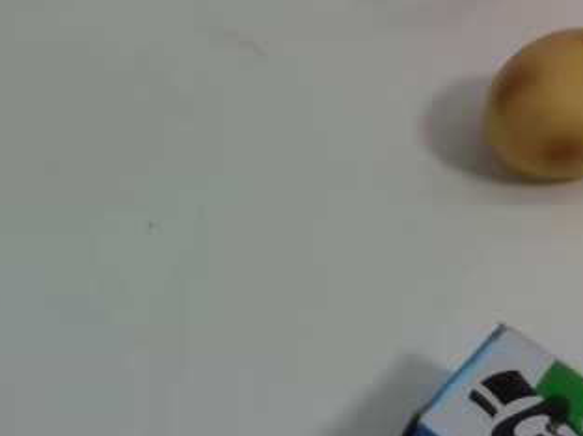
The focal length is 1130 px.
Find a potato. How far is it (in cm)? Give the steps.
Pixel: (570, 105)
Edge pixels: (570, 30), (570, 179)
Apparent size = 179 - 30 = 149 px
True size ≈ 6.4 cm
Distance from the camera = focal length * true size / apparent size = 1130 * 6.4 / 149 = 48.5 cm
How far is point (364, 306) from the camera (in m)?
0.469
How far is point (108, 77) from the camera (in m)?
0.565
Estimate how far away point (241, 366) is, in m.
0.448
